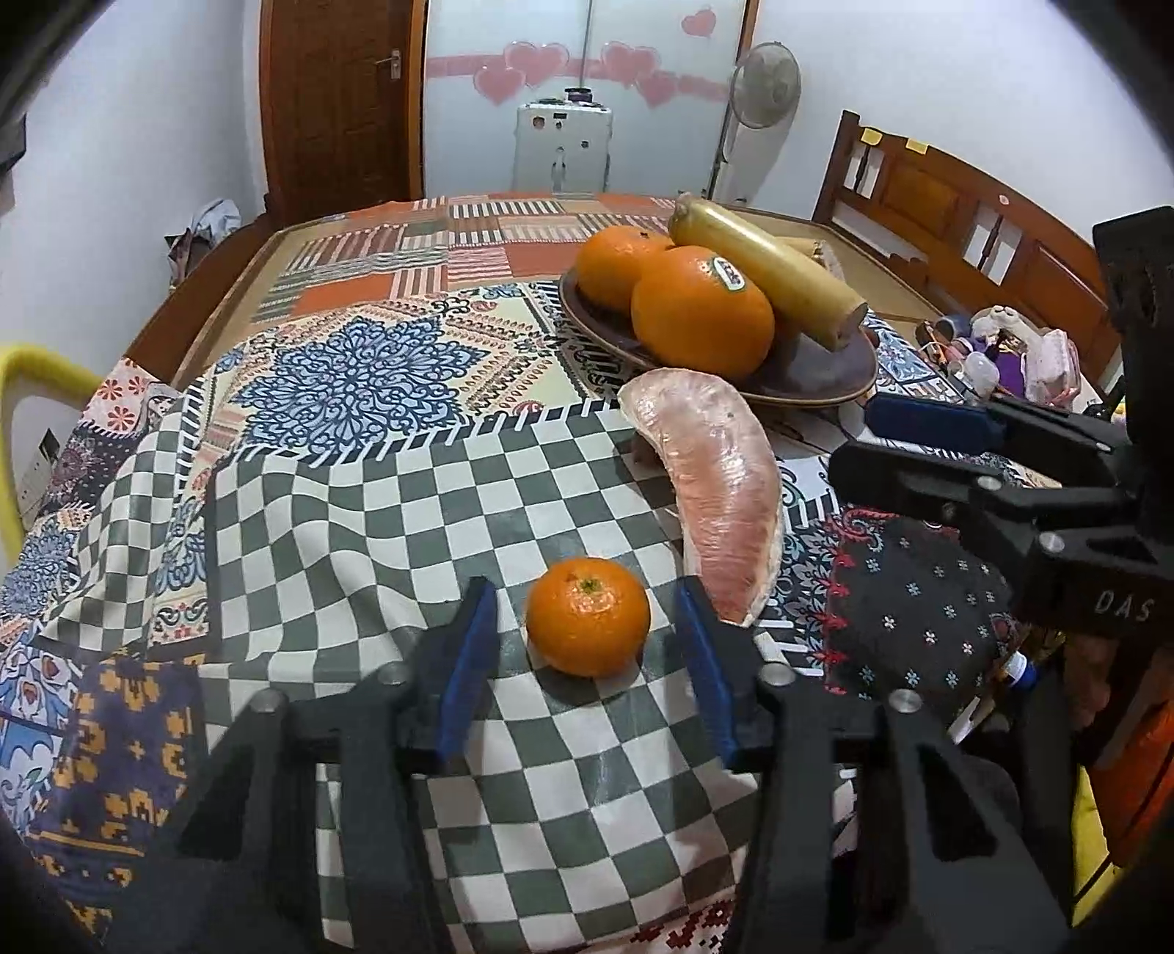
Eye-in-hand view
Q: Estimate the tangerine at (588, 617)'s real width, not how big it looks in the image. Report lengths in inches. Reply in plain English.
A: Looks like 1.3 inches.
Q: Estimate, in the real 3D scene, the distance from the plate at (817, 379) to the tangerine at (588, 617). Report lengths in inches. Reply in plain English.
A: My estimate is 7.6 inches.
